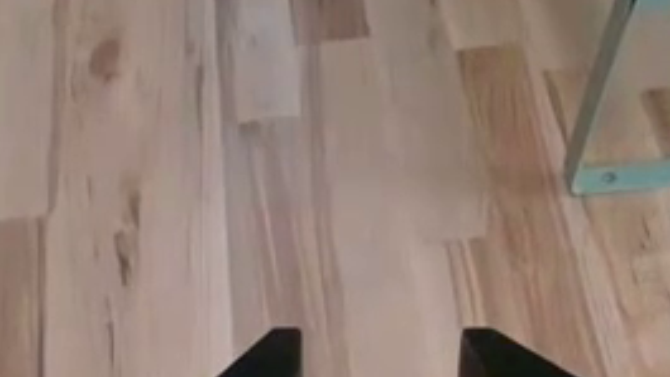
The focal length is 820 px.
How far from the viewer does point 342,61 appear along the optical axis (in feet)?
1.502

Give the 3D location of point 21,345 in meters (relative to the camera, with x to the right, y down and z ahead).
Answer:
(-0.146, 0.073, 0.376)

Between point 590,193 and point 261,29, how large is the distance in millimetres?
203

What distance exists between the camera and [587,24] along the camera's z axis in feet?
1.521

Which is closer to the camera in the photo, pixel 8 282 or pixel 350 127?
pixel 8 282

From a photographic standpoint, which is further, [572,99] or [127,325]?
[572,99]

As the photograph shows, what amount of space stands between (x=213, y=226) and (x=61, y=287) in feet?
0.257

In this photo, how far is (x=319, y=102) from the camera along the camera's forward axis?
17.46 inches

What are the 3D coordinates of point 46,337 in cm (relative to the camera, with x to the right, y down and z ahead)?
(-13.5, 7.0, 37.8)

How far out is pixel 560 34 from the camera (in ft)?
1.509

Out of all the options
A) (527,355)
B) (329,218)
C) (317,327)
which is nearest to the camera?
(527,355)

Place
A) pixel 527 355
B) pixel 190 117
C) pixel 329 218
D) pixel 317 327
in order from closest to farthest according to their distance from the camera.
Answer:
1. pixel 527 355
2. pixel 317 327
3. pixel 329 218
4. pixel 190 117

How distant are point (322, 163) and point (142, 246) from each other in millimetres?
99

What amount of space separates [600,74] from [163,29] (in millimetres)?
253

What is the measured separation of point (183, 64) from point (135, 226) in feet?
0.344

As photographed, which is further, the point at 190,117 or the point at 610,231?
the point at 190,117

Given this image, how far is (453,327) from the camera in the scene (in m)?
0.371

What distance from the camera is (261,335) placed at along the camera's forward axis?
1.227 feet

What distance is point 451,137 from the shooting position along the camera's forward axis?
1.401 feet

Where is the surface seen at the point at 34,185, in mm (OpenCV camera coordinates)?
(-157, -1, 424)

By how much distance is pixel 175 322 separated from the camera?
379mm

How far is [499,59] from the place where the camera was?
0.453 m

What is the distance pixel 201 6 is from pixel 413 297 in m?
0.222
